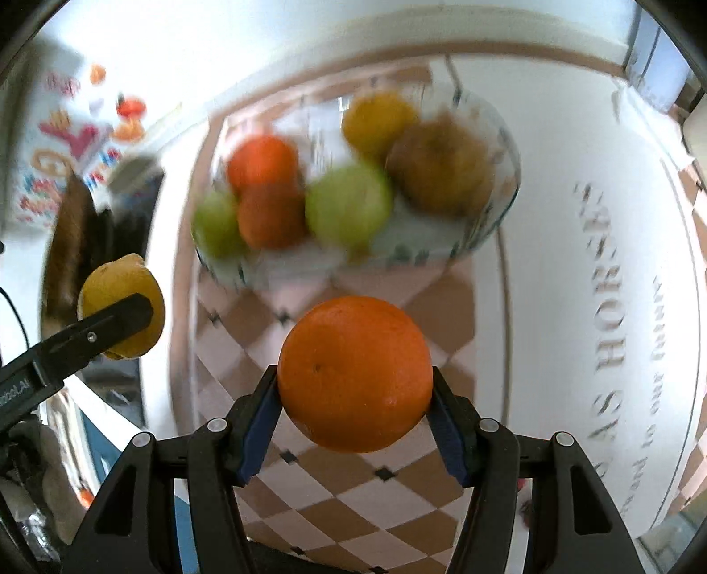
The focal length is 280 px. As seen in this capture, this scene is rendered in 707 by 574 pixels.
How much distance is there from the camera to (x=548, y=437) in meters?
0.14

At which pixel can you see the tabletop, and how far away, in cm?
(555,309), 15.4 cm

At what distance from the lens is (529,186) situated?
6.73 inches

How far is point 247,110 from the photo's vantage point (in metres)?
0.29

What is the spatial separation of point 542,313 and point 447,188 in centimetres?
11.0

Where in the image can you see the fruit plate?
[492, 220]

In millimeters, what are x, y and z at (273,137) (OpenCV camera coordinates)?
(-65, -124, 196)

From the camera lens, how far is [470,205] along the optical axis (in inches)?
5.50

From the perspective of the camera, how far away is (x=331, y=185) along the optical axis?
0.496 ft

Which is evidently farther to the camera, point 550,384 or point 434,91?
point 434,91

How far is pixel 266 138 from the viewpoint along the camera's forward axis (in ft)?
0.64

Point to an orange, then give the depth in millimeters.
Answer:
[355, 374], 84 millimeters

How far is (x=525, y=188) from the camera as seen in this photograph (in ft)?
0.56

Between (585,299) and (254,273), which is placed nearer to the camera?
(585,299)

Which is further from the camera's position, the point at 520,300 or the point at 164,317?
the point at 520,300

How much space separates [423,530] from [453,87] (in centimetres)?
40.1

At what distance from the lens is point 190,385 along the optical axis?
0.829 ft

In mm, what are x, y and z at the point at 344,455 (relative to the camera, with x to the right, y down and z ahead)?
(-7, 132, 187)

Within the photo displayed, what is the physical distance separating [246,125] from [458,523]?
47.2 cm

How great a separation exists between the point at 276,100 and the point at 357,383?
0.35 m
